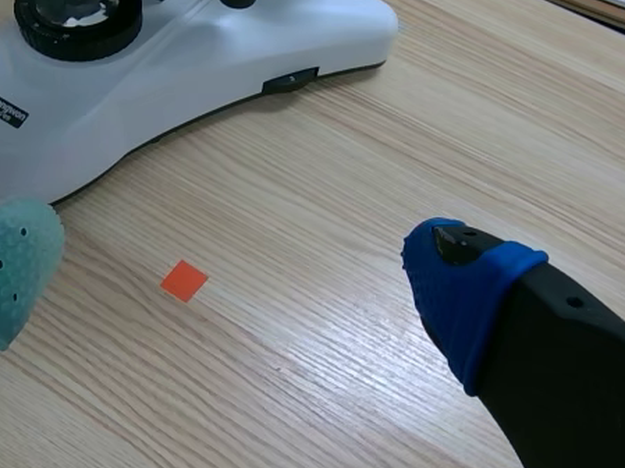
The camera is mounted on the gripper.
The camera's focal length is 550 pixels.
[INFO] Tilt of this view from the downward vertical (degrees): 31
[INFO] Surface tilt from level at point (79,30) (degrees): 8
